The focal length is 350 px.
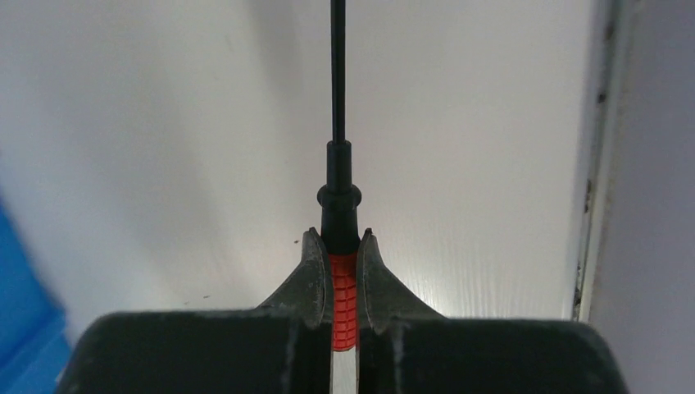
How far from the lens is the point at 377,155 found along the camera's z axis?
0.233 meters

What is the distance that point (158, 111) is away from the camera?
21.5 cm

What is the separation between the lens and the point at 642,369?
0.982ft

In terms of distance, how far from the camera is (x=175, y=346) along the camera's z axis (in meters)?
0.032

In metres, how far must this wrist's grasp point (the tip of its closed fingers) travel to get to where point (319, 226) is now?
0.107

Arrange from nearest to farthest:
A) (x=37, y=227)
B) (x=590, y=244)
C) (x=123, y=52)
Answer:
(x=123, y=52), (x=37, y=227), (x=590, y=244)

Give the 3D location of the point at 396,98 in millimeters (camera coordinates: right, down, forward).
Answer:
(28, -61, 217)

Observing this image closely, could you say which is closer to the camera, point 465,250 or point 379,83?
point 379,83

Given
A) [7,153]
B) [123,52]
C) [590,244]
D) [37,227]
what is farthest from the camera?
[590,244]

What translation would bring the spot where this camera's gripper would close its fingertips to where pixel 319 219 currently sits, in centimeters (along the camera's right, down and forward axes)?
(-2.1, -0.1, 10.2)

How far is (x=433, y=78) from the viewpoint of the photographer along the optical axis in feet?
0.697

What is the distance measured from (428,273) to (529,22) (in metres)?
0.182

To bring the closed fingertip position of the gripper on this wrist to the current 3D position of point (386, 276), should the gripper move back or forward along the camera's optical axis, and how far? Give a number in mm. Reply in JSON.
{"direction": "back", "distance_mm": 54}

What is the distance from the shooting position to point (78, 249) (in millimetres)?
255

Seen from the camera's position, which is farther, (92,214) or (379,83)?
(92,214)

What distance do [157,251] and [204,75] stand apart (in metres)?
0.135

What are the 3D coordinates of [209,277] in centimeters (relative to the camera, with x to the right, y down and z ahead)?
(-10.9, 6.2, 27.1)

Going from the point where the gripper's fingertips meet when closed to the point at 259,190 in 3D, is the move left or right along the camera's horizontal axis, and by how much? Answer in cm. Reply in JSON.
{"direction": "left", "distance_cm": 6.0}

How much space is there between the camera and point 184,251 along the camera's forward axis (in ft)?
0.852

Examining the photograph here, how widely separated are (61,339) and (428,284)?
297mm

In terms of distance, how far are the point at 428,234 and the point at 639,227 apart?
0.162 meters

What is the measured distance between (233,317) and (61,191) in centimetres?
27.2

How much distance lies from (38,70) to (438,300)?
311 mm

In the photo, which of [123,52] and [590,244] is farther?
[590,244]

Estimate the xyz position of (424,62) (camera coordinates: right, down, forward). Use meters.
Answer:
(0.044, -0.079, 0.208)

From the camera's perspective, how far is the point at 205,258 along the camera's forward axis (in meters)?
0.263

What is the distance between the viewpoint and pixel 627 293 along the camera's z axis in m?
0.292
